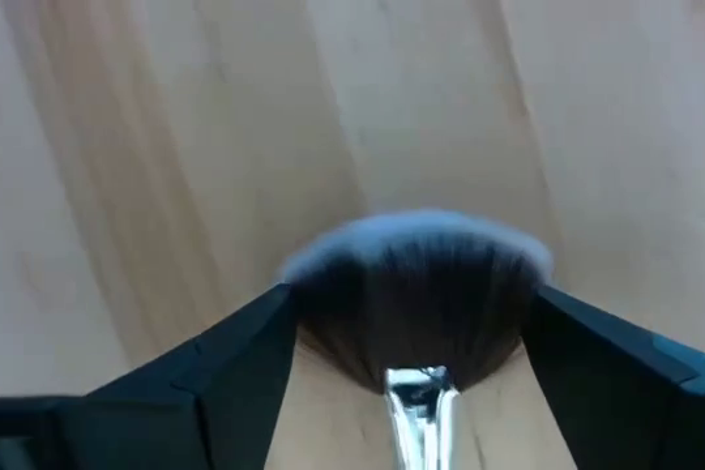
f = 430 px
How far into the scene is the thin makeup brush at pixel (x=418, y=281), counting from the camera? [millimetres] roughly 93 millimeters
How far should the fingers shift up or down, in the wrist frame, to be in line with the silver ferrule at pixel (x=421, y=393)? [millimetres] down by 13 millimeters
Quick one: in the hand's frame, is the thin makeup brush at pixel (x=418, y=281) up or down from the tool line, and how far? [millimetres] up by 13 millimeters
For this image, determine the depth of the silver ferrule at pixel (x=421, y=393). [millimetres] roughly 96 millimeters
